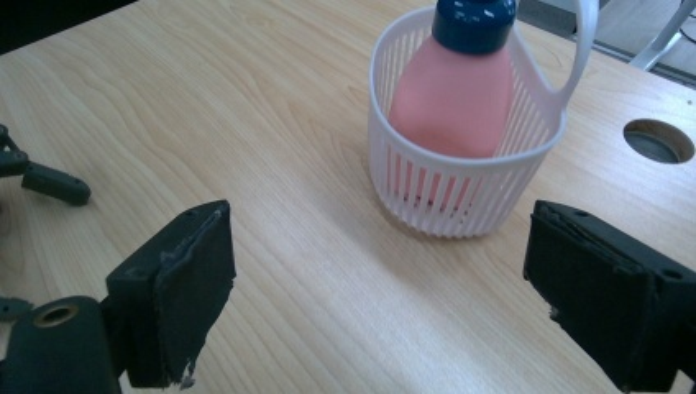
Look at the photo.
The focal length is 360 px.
Determine the distance from the pink bottle at [455, 102] to the white slatted basket at [460, 192]. Answer in inches.
Answer:
1.8 in
Estimate how far point [355, 105] lies from point [424, 363] in the physical scene. Answer in inches.
Answer:
8.6 in
Next, the distance between point [261, 125] and point [291, 46]. Answer in inches.
Answer:
4.8 in
Would you say the white slatted basket at [460, 192] or point [291, 46] is farther from the camera?
Answer:
point [291, 46]
Let me know the depth of point [562, 45]. Answer in inches.
Answer:
14.4 in
Compute the depth of point [261, 125] in camera coordinates. Answer in inches.
Answer:
12.4 in
Which is farther out, point [192, 35] or the pink bottle at [455, 102]?
Answer:
point [192, 35]
Which one is closer to the lens, point [355, 105] or point [424, 363], in this image?
Answer:
point [424, 363]
